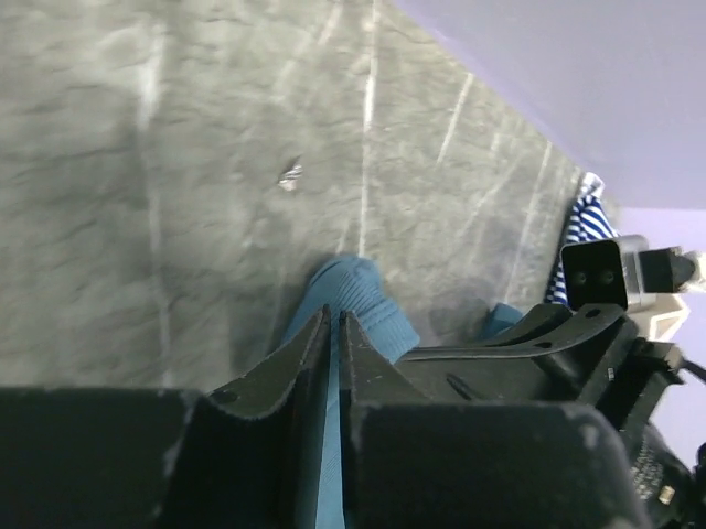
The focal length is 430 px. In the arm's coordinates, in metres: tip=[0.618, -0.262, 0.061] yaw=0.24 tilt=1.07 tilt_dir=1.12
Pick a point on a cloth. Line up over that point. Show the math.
Cloth: at (346, 283)
Where the gripper would land: (268, 302)
Error right in the image ≈ 0.015 m
Error up in the image ≈ 0.010 m
Image right, in the arm's axes = (cos(yaw), sin(yaw)) = (cos(0.24), sin(0.24)) = (0.971, 0.238)
Image up, in the arm's axes = (-sin(yaw), cos(yaw)) = (-0.238, 0.971)
Move = error right × image right + error up × image up = 0.015 × (0.971, 0.238) + 0.010 × (-0.238, 0.971) = (0.012, 0.013) m
Goal = tip + move = (0.618, -0.262) + (0.012, 0.013) = (0.630, -0.249) m
Distance to move = √(0.012² + 0.013²) = 0.018 m
Lined up already (within 0.02 m)? 0.018 < 0.02, so yes
